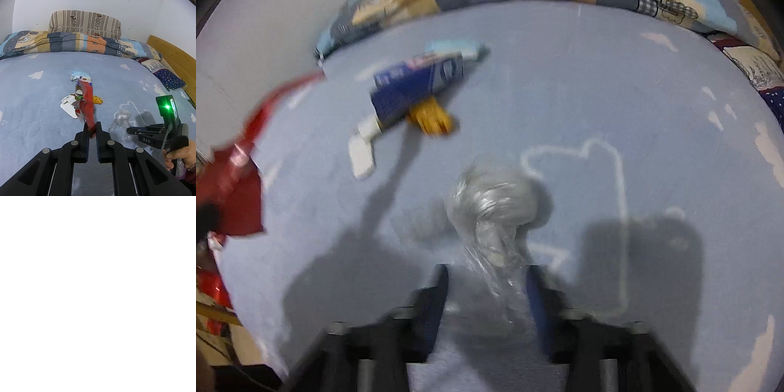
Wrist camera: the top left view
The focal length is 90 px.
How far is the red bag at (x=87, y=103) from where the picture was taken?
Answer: The camera is 13.9 cm from the red bag at (x=87, y=103).
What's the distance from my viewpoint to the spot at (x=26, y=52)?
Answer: It's 53.3 cm away.
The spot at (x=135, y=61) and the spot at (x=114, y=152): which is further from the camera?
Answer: The spot at (x=135, y=61), it's more distant.
